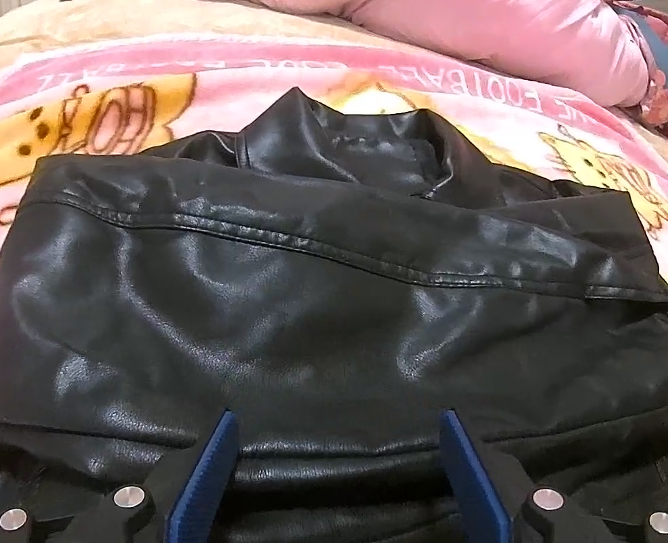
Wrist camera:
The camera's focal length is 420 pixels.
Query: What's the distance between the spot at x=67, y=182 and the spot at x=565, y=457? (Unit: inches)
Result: 10.5 inches
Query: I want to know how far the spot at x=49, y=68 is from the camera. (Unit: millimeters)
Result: Roughly 402 millimeters from the viewpoint.
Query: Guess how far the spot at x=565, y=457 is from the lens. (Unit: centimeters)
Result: The depth is 13.9 centimeters.
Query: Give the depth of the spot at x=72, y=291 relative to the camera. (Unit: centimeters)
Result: It's 14.5 centimeters away.
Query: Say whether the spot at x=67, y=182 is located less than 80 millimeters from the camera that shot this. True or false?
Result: false
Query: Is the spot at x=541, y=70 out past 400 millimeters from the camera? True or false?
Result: true
